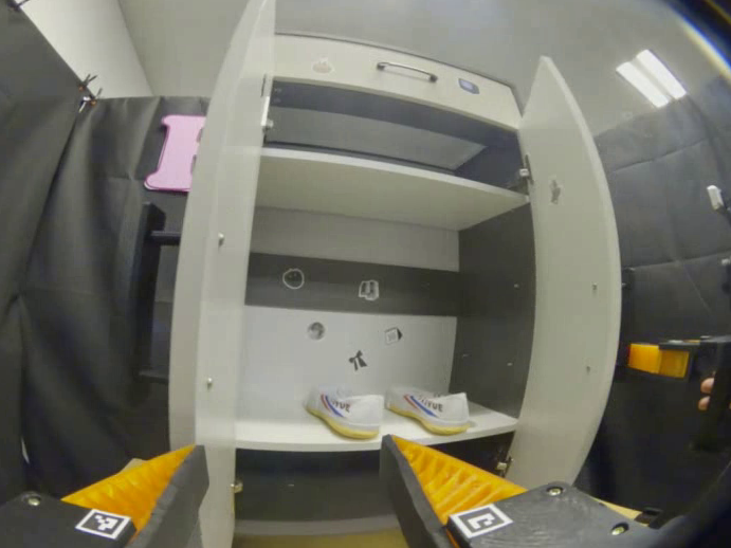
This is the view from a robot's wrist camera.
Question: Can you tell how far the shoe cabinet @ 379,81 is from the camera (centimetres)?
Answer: 53.8 cm.

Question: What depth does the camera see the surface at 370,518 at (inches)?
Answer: 20.8 in.

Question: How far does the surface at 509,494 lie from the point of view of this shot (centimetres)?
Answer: 8.9 cm.

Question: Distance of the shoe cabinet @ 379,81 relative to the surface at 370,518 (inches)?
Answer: 38.1 in.

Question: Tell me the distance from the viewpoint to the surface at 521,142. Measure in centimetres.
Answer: 60.0 cm.

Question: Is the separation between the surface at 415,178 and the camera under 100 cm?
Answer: Yes.

